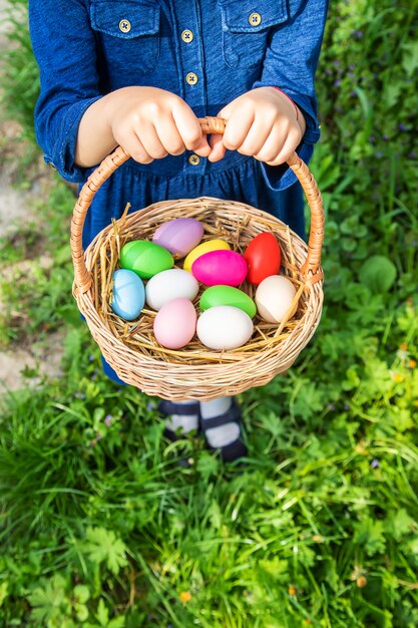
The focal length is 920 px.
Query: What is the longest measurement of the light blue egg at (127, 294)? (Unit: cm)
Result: 5cm
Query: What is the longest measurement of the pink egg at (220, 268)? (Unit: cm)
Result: 6cm
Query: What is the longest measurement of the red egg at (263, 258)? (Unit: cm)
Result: 6cm
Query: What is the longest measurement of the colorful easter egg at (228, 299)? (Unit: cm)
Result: 6cm
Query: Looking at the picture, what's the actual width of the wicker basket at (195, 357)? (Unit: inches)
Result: 10in
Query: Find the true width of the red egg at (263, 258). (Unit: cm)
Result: 4cm
